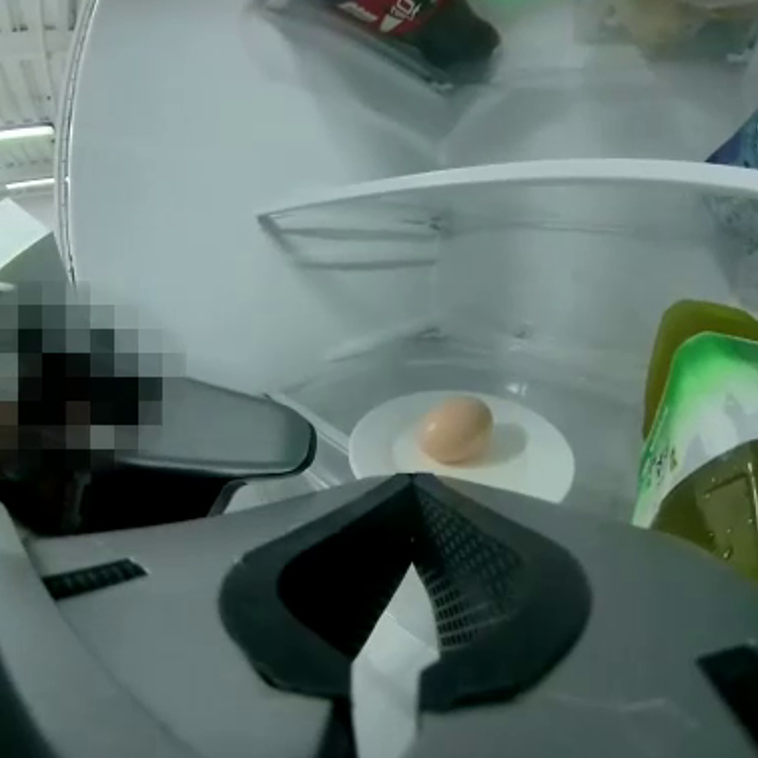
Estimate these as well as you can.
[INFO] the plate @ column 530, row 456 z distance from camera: 19.5 centimetres.
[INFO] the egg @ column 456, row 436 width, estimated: 4.5 centimetres.
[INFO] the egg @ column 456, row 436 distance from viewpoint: 18.2 centimetres.
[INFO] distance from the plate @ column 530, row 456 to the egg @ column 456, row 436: 6.0 centimetres.
